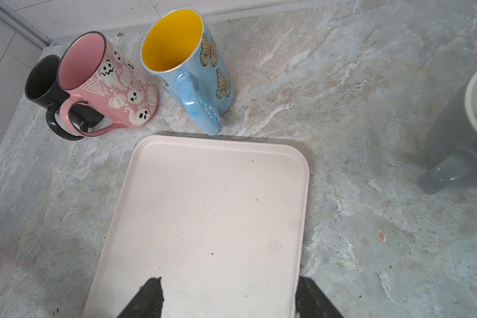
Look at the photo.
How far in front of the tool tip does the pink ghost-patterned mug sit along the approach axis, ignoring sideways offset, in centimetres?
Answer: 26.4cm
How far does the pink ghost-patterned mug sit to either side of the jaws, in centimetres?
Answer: 15.2cm to the left
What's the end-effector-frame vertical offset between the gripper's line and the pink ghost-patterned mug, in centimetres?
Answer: 2.8cm up
